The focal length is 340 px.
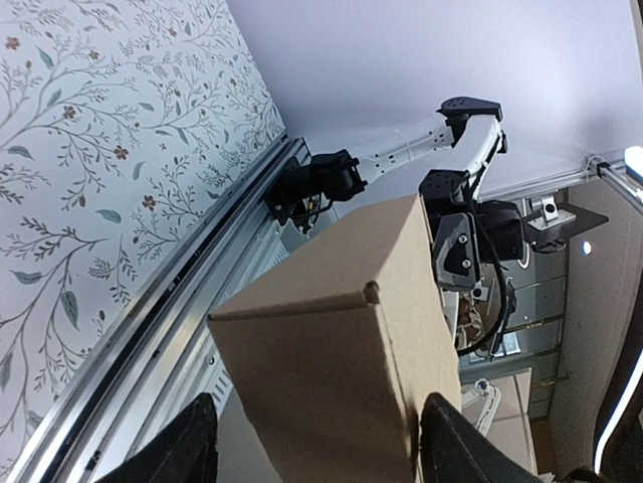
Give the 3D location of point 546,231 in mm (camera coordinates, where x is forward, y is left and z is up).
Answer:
(743, -580, 11)

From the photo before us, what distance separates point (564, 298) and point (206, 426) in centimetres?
545.9

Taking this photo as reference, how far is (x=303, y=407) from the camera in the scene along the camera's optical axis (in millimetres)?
87

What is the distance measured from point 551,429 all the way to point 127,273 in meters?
6.801

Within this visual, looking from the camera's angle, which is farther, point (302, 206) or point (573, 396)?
point (573, 396)

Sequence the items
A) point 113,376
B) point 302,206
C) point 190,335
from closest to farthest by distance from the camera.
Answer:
1. point 113,376
2. point 190,335
3. point 302,206

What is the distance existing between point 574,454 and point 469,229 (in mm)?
5961

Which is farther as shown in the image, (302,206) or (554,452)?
(554,452)

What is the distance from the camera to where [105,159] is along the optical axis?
29.4 centimetres

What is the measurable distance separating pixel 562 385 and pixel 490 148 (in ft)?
18.875

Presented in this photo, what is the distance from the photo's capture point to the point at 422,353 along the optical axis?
0.109 m

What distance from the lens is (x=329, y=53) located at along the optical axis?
694mm

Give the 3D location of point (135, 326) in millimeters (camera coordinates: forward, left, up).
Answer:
(289, 176, -86)

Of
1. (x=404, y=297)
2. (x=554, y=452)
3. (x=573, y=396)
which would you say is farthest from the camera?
(x=554, y=452)

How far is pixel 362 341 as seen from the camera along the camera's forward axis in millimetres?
76

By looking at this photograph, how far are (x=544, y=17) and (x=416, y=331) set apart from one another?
0.837 metres

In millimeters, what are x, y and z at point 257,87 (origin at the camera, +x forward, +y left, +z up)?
(666, 128, 313)

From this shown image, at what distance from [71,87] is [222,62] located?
342 mm

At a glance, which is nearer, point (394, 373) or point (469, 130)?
point (394, 373)

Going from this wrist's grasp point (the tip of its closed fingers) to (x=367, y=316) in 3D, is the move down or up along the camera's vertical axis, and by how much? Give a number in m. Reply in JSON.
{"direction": "up", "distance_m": 0.035}

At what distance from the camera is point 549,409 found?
4.676m

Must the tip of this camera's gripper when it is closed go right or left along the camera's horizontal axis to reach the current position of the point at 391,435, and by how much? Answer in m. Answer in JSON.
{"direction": "right", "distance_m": 0.019}

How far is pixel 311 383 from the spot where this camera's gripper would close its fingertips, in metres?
0.017

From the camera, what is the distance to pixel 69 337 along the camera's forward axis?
0.720 ft

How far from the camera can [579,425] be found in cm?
344.4

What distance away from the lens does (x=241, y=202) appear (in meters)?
0.520

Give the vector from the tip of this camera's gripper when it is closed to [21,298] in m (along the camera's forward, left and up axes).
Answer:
(0.096, 0.224, 0.006)
